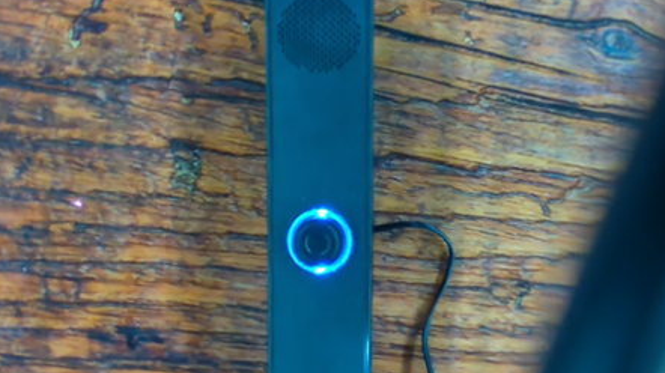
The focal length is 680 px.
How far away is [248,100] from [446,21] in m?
0.13

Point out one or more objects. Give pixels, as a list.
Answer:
- blurred dark cable (659, 215)
- thin black cable (443, 289)

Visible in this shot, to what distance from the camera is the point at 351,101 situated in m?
0.38

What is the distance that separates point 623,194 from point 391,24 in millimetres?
182

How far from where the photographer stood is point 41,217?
42.5 cm

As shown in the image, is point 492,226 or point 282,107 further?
point 492,226

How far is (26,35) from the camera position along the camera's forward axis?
1.382ft

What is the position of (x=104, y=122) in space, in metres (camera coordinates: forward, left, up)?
(0.424, 0.138, 0.038)

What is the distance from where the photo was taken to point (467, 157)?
1.408 feet

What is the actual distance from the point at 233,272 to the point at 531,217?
0.19m

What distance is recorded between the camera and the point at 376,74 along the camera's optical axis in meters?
0.43

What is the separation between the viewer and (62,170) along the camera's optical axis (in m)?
0.42

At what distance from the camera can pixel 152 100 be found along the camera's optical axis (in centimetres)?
42.4

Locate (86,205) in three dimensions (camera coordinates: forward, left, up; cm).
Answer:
(42.5, 15.0, -1.2)

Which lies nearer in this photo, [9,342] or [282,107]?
[282,107]

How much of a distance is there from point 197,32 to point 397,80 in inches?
4.93

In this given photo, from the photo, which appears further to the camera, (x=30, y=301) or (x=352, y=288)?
(x=30, y=301)

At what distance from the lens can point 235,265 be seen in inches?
16.86
